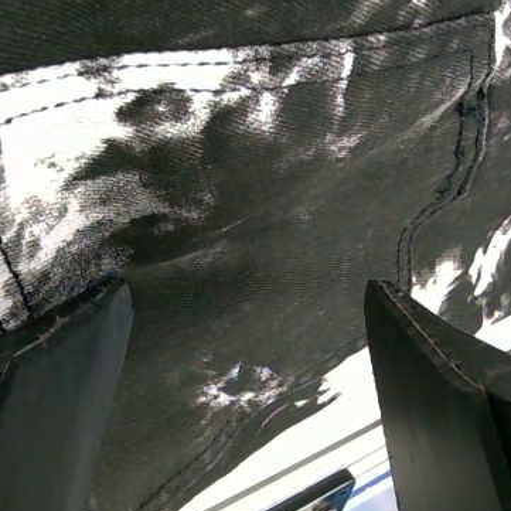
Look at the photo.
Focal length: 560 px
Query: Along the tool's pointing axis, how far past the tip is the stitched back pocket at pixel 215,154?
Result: 1.5 cm.
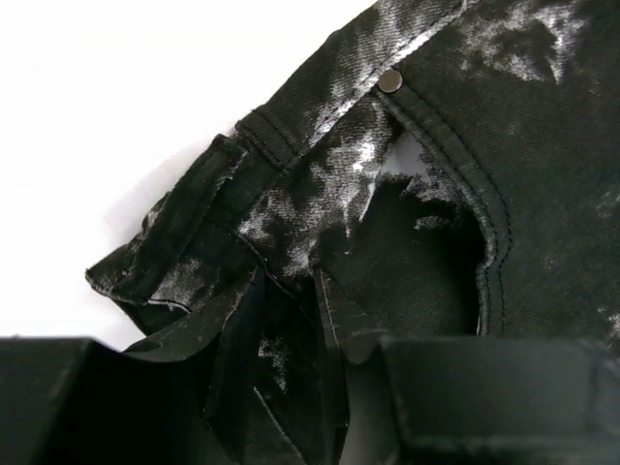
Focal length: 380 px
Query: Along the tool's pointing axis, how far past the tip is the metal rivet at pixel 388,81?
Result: 3.5 cm.
